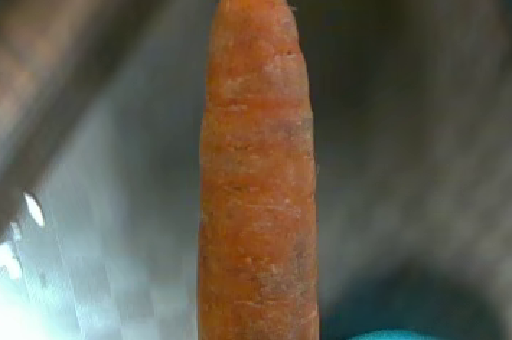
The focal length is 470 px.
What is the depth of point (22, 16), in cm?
13.4
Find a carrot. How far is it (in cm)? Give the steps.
Position in the image: (257, 232)
Endpoints: (199, 238), (315, 238)
Span in pixels = 315 - 199 = 116 px
Actual span ≈ 2.0 cm
Distance = focal length · actual span / span in pixels = 470 · 2.0 / 116 = 8.1 cm
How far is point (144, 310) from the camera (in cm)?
16.4
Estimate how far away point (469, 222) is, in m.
0.198
